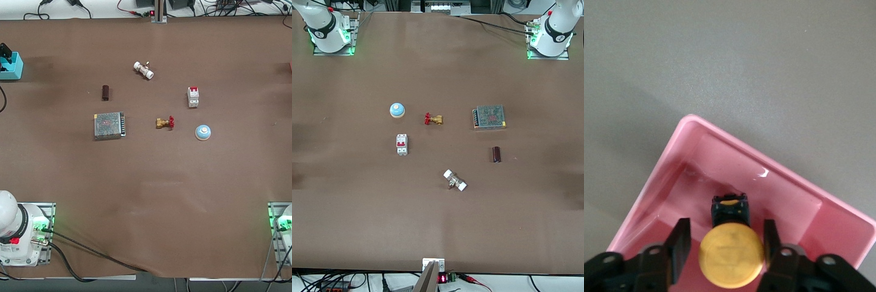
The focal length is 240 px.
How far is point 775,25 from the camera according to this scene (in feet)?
0.663

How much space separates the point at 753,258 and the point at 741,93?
5.19 inches

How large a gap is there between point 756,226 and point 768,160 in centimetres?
8.3

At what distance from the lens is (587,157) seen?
210 millimetres

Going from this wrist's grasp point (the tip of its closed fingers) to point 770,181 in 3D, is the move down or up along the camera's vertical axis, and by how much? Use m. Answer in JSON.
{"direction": "up", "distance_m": 0.028}

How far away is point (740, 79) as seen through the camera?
0.674ft

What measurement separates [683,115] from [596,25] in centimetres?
10.3

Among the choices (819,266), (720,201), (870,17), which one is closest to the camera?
(819,266)

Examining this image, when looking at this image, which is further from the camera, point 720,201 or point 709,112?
point 709,112

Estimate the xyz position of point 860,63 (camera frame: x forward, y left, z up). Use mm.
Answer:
(204, -117, 74)

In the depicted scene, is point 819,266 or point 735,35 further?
point 735,35

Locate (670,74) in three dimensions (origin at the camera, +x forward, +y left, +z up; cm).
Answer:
(20.5, 5.1, 6.1)

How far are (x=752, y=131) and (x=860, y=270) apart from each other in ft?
0.558

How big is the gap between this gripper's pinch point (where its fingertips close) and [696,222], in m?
0.057

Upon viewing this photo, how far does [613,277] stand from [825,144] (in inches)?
7.18

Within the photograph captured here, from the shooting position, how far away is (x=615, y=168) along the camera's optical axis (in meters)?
0.211

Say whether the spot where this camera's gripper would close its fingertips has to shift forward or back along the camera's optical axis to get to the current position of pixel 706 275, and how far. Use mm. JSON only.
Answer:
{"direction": "back", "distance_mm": 30}

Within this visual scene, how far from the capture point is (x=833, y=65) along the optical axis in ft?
0.670

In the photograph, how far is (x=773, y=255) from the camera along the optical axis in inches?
4.60

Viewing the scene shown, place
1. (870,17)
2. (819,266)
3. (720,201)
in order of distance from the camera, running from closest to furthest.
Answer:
(819,266)
(720,201)
(870,17)

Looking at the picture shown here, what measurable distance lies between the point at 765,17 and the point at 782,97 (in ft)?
0.230

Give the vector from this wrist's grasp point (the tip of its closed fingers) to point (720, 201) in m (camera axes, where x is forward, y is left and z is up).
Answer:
(0.011, 0.006, 0.020)

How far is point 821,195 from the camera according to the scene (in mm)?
165

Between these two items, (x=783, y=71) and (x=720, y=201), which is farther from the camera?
(x=783, y=71)

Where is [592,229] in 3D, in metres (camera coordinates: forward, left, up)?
(0.214, 0.122, -0.074)

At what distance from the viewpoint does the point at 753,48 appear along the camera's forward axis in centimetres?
20.3

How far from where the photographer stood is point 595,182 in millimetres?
211
